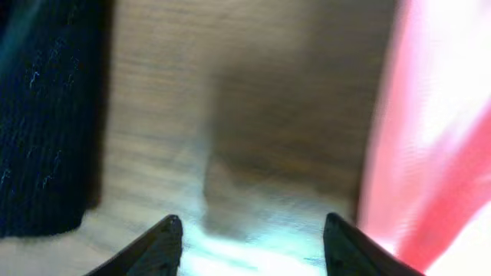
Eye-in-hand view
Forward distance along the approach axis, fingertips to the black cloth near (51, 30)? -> 1.9 in.
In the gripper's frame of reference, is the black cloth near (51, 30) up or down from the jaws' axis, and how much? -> 2.6 in up.
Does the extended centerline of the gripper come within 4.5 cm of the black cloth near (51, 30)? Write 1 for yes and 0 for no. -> 0
